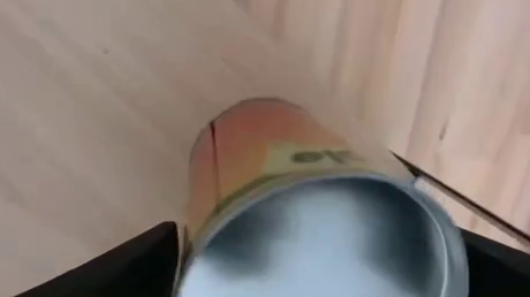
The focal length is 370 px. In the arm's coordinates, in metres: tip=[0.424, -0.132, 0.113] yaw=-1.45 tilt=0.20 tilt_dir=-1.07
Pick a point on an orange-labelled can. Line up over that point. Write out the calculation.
Orange-labelled can: pixel (311, 251)
Where the gripper would land: (309, 235)
Offset right in the picture ≈ -0.005 m
Offset up in the picture ≈ 0.004 m
Picture right, in the arm's axes = (cos(yaw), sin(yaw)) = (cos(-1.45), sin(-1.45)) = (0.121, -0.993)
Picture up, in the arm's axes = (-sin(yaw), cos(yaw)) = (0.993, 0.121)
Move = offset right × picture right + offset up × picture up = -0.005 × (0.121, -0.993) + 0.004 × (0.993, 0.121) = (0.003, 0.005) m
Target = tip + move = (0.424, -0.132) + (0.003, 0.005) = (0.427, -0.127) m
Length of the move = √(0.003² + 0.005²) = 0.006 m
Lined up before moving (within 0.02 m)? 0.006 < 0.02, so yes
